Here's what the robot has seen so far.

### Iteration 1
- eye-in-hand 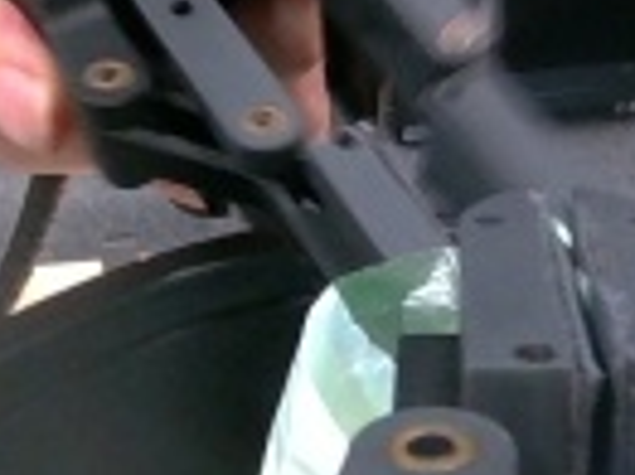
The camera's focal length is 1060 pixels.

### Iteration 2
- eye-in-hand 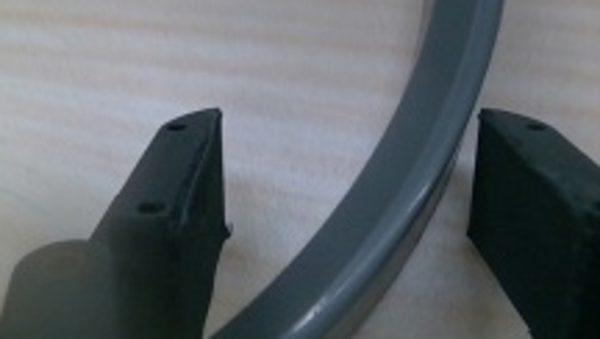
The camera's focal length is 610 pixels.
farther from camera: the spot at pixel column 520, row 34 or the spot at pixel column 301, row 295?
The spot at pixel column 520, row 34.
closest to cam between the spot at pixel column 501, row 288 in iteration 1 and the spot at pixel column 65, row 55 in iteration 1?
The spot at pixel column 501, row 288 in iteration 1.
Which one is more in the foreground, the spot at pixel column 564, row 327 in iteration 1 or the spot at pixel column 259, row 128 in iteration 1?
The spot at pixel column 564, row 327 in iteration 1.
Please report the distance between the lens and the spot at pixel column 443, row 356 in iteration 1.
~3.7 in.
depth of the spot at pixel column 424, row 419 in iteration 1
~3.0 in.
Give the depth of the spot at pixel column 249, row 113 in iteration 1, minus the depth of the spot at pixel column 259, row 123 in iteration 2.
1.2 in.
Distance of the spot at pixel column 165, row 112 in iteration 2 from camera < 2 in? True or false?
False.
